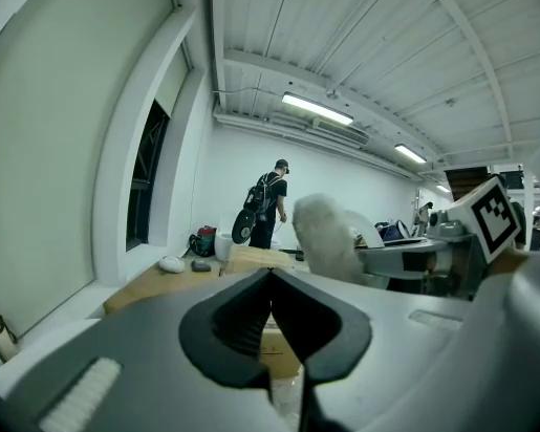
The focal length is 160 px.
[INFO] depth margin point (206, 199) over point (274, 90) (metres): 0.98
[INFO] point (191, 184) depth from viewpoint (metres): 2.19
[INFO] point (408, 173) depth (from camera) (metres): 3.63
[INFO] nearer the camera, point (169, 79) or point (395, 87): point (169, 79)
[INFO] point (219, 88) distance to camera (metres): 1.88
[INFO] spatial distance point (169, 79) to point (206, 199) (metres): 2.23
